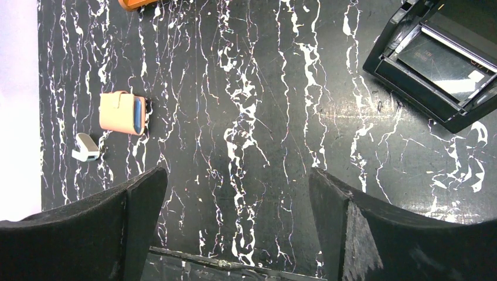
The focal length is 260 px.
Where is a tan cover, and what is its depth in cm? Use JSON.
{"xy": [118, 100], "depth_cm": 48.3}
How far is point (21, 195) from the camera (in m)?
0.658
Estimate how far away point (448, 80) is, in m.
0.275
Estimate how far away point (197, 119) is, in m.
0.435
